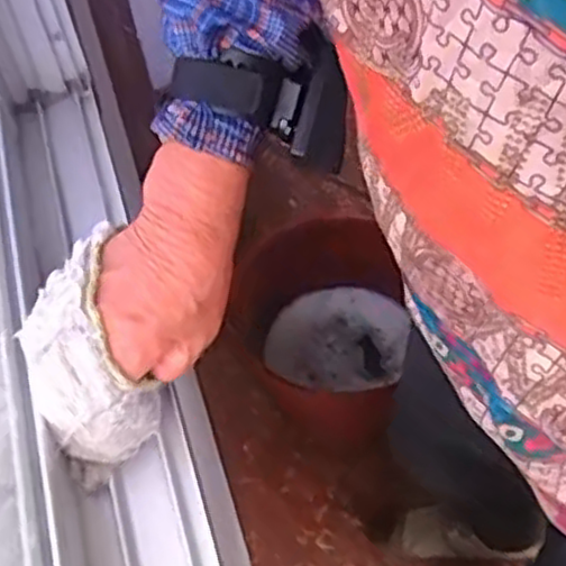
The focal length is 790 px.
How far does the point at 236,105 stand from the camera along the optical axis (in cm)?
41.5

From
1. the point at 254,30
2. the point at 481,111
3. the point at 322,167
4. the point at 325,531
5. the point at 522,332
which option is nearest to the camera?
the point at 481,111

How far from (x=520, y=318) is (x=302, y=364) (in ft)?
3.346

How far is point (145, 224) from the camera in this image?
44.7 centimetres

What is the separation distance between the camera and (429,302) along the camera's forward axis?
32.0 centimetres

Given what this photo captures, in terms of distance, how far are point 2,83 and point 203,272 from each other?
1.126 ft

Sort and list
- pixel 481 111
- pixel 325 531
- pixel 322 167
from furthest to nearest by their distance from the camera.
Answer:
pixel 325 531 → pixel 322 167 → pixel 481 111

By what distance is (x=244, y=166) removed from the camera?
441 millimetres

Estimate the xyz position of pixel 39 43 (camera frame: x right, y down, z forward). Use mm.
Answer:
(-212, -209, 683)

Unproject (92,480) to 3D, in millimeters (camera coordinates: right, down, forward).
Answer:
(-111, 115, 473)

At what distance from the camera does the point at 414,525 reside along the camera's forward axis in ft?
3.802

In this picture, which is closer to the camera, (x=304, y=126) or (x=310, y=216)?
(x=304, y=126)

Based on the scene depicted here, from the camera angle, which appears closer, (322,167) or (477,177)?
(477,177)

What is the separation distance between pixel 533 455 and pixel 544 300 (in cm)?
11.4

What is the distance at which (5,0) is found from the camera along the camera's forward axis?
647mm

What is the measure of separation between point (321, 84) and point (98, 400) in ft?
0.700

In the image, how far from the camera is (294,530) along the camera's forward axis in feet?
4.144

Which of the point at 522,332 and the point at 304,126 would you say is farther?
the point at 304,126

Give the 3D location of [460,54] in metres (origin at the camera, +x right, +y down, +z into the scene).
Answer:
(0.050, -0.065, 0.221)

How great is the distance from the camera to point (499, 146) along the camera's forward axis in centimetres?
22.9

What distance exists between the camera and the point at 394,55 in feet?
0.804

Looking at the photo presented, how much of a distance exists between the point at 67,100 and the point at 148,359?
351 mm

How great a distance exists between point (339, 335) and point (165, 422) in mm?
853
